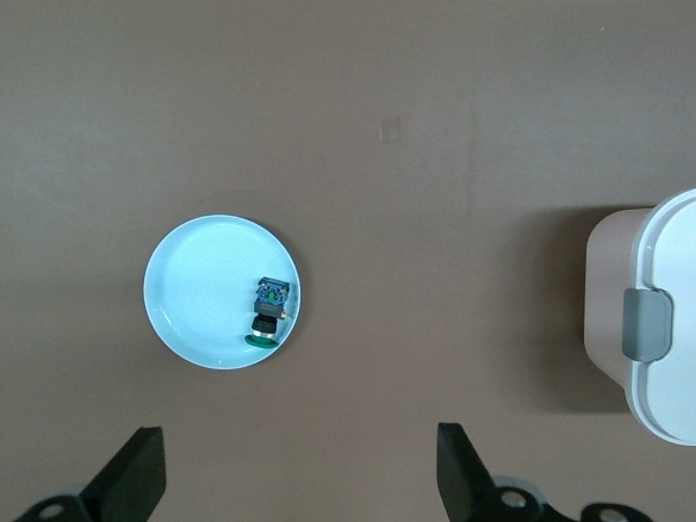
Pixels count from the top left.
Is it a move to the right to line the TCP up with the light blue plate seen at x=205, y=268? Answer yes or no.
no
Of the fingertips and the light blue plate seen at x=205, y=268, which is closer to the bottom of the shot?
the fingertips
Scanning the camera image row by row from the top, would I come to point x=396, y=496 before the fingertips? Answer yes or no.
no
